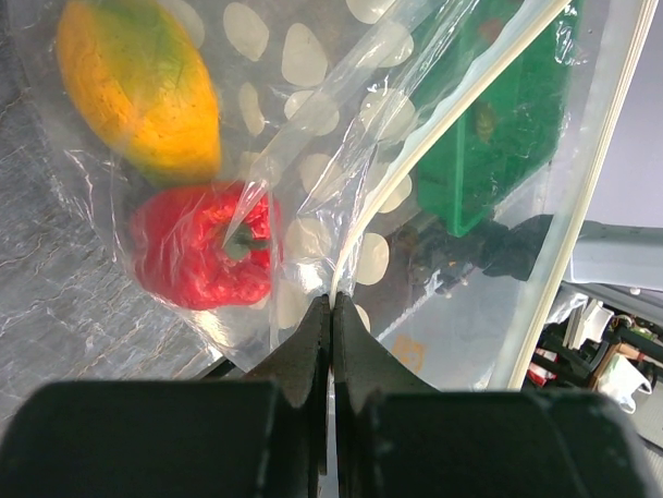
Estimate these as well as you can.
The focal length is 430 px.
In camera coordinates, point column 24, row 144 has a depth of 8.7 in.
Measured from the camera, the farther of point column 363, row 339 and point column 648, row 122 is point column 648, row 122.
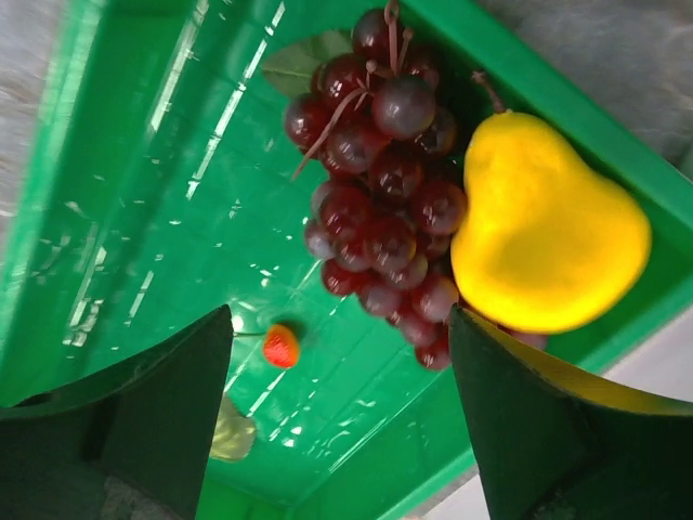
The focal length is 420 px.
In camera coordinates, point column 440, row 160 has a depth of 6.6 in.
Measured from the camera, the farther of point column 321, row 310 and point column 51, row 373 is point column 51, row 373.
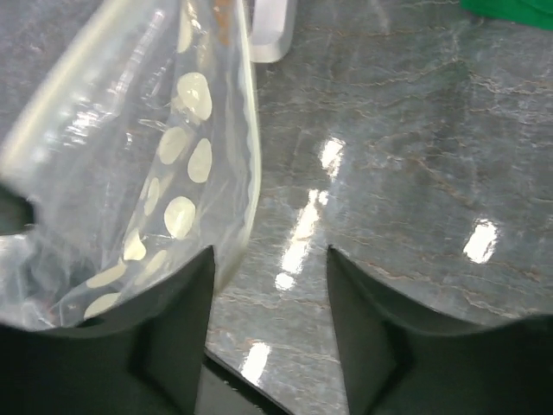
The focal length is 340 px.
In camera coordinates, point column 185, row 344 has a depth of 3.9 in.
Measured from the camera, the farther of point column 438, row 115 and point column 232, row 114 is point column 232, row 114.
